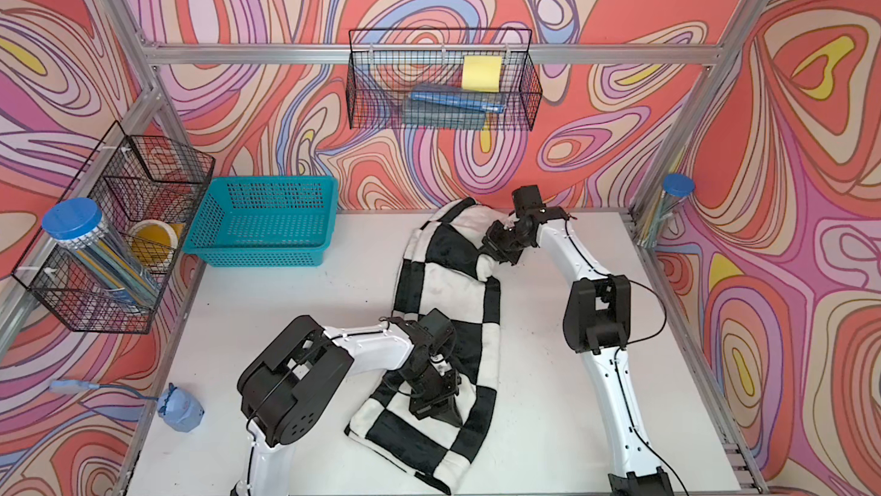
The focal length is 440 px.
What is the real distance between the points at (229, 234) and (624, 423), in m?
1.00
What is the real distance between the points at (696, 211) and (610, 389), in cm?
55.7
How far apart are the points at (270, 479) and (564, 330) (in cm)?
52.6
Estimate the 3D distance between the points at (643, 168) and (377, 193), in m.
0.71
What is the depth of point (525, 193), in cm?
96.4
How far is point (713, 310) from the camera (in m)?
0.97
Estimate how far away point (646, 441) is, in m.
0.69
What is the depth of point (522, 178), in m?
1.18
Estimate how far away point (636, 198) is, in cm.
124.2
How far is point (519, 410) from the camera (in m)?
0.89
